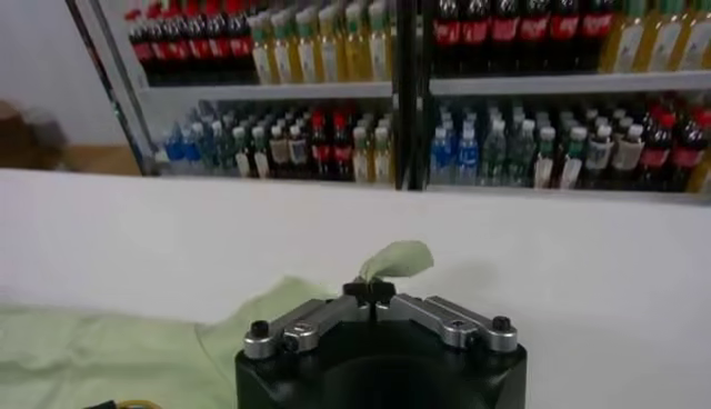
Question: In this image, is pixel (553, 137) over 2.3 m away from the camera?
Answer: Nope.

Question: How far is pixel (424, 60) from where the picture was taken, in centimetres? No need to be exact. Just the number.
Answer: 94

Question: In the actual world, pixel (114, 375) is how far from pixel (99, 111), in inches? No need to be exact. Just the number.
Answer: 94

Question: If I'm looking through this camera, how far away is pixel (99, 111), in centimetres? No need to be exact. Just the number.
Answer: 213

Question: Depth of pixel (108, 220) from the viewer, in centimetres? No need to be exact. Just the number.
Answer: 43

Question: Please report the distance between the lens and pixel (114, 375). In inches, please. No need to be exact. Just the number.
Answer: 10

